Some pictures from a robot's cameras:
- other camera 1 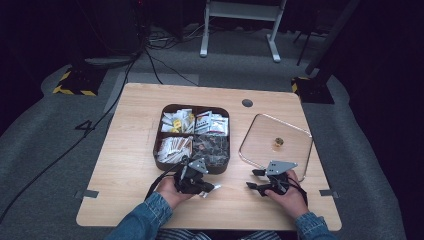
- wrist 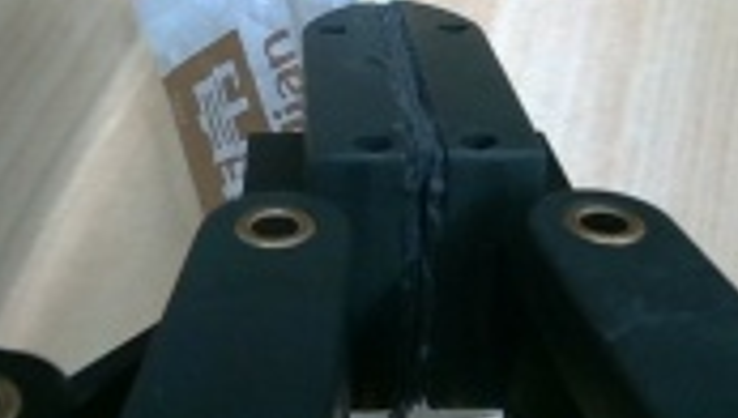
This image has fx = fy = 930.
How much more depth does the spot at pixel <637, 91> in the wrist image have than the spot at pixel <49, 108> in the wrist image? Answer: 33 mm
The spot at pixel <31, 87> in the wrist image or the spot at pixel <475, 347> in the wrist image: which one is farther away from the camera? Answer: The spot at pixel <31, 87> in the wrist image
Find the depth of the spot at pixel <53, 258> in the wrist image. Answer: 128 mm
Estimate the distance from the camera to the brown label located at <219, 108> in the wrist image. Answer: 125 mm
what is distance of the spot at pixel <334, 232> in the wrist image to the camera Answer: 78 mm
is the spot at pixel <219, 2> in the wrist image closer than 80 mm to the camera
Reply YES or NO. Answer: NO
